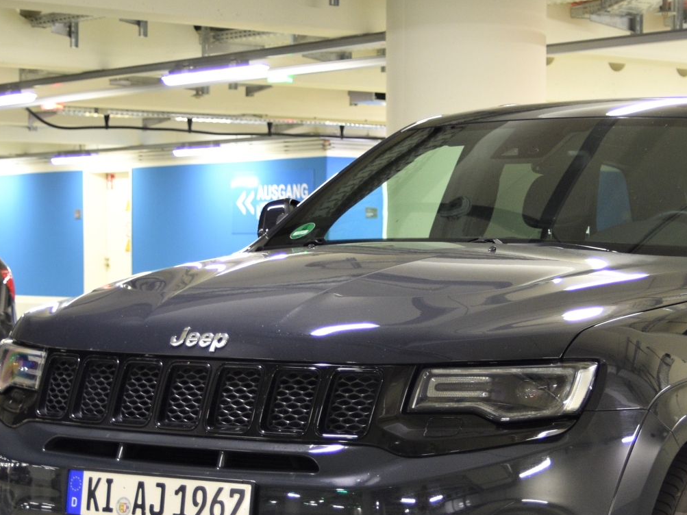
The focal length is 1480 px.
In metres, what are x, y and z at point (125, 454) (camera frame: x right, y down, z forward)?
(-0.45, 0.41, 3.10)

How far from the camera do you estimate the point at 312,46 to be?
13.2 m

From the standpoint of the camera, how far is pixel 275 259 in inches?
150

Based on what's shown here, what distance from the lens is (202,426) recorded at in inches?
119

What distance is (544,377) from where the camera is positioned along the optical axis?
115 inches

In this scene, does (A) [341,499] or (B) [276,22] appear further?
(B) [276,22]

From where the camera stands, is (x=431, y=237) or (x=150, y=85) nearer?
(x=431, y=237)

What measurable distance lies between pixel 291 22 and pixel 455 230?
8578 mm

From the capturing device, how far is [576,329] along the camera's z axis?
297cm

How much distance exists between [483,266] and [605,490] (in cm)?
75

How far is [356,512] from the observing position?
2818mm

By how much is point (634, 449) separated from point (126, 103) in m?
19.0

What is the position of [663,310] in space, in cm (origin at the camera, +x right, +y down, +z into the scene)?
(70, 12, 319)

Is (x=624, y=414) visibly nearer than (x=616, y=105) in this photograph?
Yes

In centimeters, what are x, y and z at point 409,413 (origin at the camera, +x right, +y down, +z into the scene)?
(13, 31, 289)

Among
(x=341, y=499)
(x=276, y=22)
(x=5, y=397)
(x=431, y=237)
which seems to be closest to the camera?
(x=341, y=499)

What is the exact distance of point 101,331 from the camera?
3297 mm

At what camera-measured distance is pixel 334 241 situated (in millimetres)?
4286

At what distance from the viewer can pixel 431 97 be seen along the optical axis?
10.5 meters

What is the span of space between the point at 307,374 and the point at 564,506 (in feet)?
1.90

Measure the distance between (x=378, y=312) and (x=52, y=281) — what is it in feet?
98.9

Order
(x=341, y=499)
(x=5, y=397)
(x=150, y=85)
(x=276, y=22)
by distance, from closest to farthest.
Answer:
(x=341, y=499), (x=5, y=397), (x=276, y=22), (x=150, y=85)

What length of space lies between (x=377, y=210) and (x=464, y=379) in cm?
383
